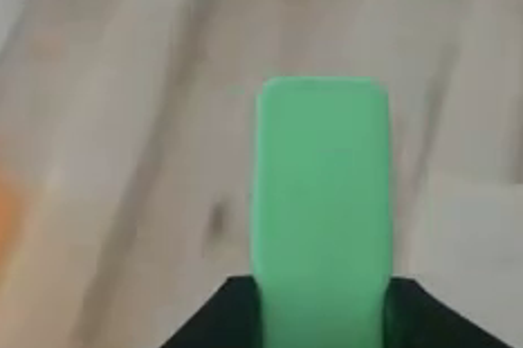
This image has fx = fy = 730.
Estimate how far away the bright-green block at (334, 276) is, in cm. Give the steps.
Physical size ≈ 2.0 cm
Edges: (254, 276), (391, 276)
Size in the image = 391 − 254 = 137 px
Distance = focal length × physical size / size in the image = 730 × 2.0 / 137 = 10.7 cm
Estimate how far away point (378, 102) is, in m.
0.116
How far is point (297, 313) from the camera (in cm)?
10.4
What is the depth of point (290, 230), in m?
0.109
